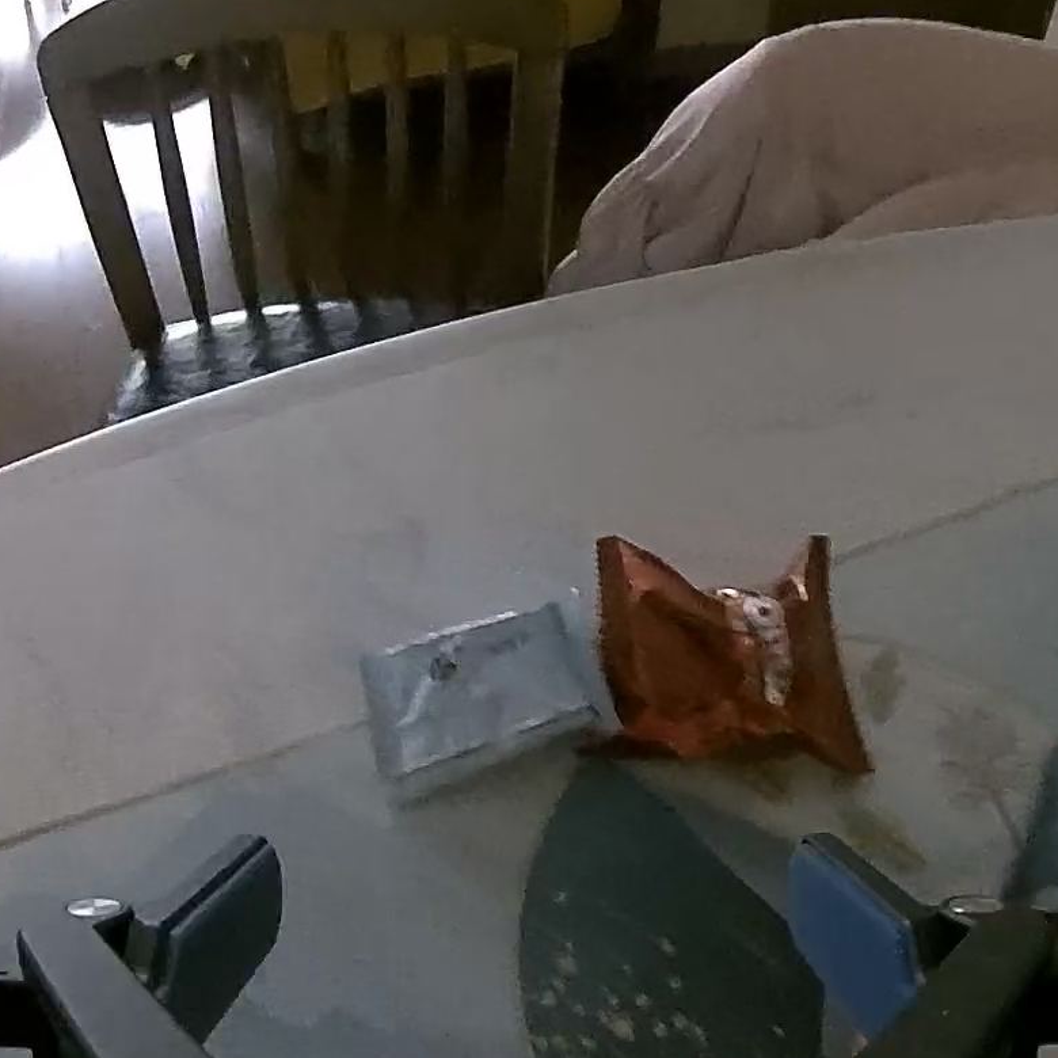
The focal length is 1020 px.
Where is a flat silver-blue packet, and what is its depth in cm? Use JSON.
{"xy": [479, 692], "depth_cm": 35.6}
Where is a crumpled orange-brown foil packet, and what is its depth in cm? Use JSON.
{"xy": [723, 663], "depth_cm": 33.9}
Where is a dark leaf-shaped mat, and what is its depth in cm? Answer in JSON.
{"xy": [658, 982], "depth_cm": 31.9}
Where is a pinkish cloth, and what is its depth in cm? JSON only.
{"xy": [902, 137], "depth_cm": 66.5}
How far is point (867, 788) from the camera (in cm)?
35.7
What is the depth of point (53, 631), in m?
0.38
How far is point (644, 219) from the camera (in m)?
0.78
